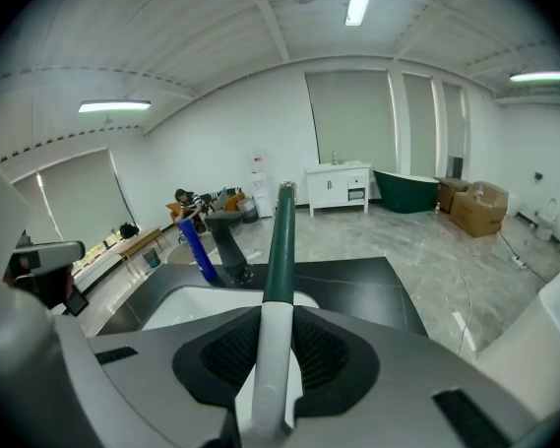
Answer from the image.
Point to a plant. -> I'd need a view that shows the plant, and this one doesn't.
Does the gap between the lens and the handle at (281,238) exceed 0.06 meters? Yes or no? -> Yes
